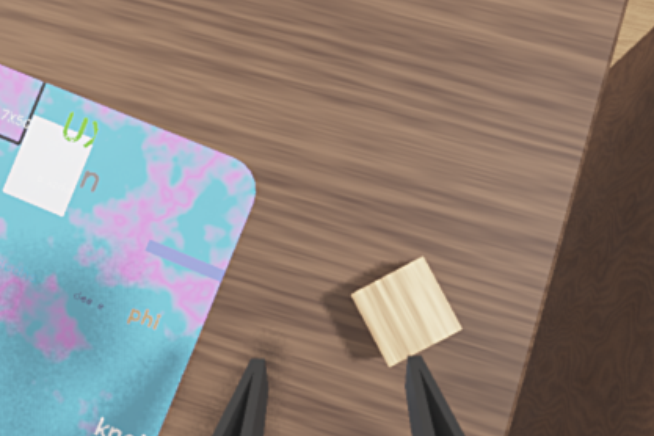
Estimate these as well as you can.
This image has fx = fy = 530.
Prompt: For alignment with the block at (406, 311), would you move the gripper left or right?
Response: Right.

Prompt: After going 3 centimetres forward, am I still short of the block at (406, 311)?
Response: Yes.

